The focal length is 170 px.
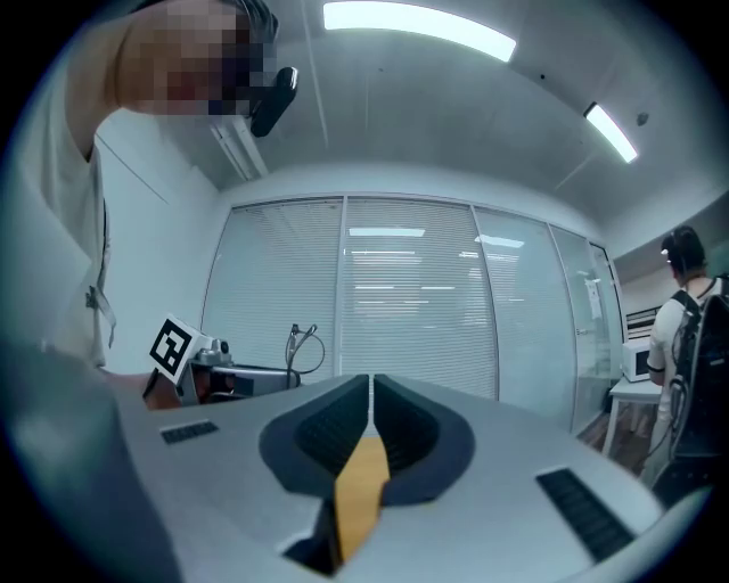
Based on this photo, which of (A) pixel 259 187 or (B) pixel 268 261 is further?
(A) pixel 259 187

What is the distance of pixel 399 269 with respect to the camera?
112.2cm

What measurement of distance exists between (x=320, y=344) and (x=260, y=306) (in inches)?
19.17

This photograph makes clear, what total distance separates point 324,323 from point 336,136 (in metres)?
1.97

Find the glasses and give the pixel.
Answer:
(302,341)

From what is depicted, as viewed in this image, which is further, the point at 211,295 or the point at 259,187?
the point at 259,187

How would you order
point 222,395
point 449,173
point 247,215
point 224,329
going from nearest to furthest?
point 222,395
point 224,329
point 247,215
point 449,173

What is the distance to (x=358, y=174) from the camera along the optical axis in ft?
4.40

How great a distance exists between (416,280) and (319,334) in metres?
0.70

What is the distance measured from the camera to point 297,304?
1.04 m

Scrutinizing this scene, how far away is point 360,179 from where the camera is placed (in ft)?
4.35

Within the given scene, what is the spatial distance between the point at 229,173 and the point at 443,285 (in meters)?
2.39

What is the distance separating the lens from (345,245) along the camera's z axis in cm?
115.5

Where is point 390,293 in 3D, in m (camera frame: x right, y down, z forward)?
(0.125, 0.019, 1.078)

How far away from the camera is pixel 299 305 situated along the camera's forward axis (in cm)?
103.9

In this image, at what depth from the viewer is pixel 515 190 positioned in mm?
1410

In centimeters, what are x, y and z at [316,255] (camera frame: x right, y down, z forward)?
(-37.1, -23.7, 113.2)

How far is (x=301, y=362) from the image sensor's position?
0.95m
